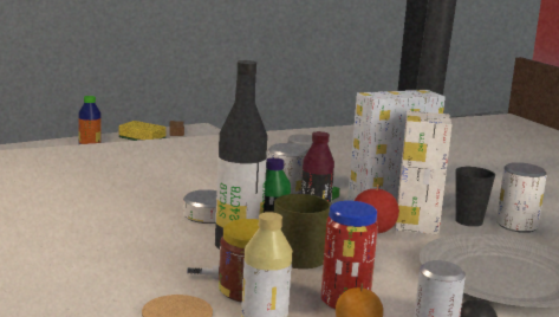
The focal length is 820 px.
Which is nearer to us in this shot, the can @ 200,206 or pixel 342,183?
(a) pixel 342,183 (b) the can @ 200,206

b

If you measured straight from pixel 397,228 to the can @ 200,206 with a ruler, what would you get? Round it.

1 foot

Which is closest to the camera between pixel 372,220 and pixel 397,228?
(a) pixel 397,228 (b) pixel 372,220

b

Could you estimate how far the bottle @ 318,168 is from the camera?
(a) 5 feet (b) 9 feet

a

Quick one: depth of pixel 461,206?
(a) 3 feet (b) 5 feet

b

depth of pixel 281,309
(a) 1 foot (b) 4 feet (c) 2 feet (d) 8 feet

b

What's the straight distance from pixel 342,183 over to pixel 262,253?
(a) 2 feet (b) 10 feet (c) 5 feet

a

